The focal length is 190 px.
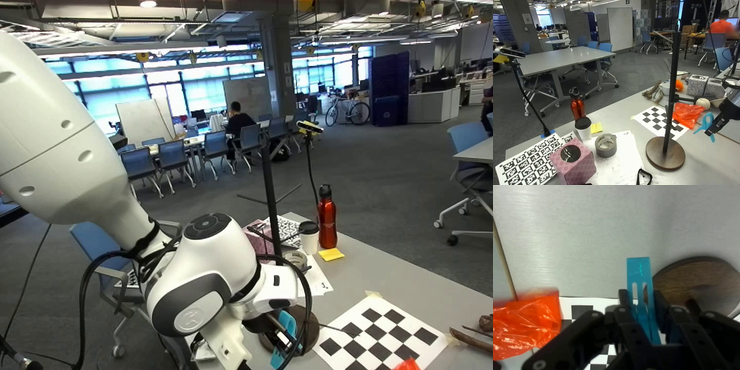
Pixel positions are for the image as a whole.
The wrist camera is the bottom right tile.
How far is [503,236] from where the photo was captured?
0.250m

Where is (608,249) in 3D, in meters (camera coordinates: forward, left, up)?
(0.272, 0.012, 0.041)

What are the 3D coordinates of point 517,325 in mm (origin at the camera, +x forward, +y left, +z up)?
(324, 175, -85)

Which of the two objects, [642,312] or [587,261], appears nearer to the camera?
[642,312]

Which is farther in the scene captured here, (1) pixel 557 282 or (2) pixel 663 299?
(1) pixel 557 282

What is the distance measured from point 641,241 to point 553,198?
0.128 meters

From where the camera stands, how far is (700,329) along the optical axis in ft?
0.333

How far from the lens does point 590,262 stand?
283 mm

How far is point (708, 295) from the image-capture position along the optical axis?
32.1cm

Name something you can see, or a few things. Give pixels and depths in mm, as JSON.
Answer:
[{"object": "blue peg", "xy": [639, 264], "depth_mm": 174}]

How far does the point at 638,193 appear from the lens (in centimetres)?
23.1

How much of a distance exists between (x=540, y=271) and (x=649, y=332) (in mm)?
209

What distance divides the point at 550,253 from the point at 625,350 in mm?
218

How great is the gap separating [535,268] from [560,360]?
0.229m

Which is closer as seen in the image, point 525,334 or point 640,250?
point 640,250

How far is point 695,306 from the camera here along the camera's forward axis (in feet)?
1.028

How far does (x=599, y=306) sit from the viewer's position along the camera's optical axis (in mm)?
339

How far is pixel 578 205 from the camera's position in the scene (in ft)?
0.765
